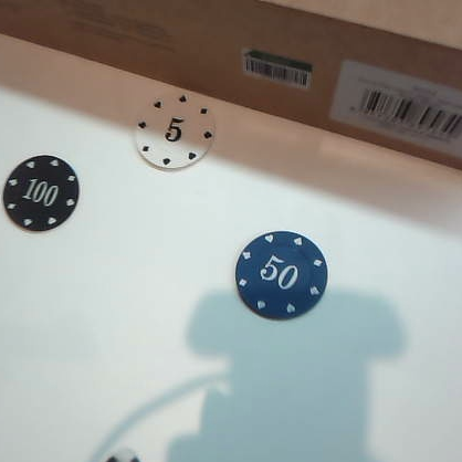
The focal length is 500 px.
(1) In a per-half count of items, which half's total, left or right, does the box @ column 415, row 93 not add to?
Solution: Left
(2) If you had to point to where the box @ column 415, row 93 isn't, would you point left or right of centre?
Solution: Left
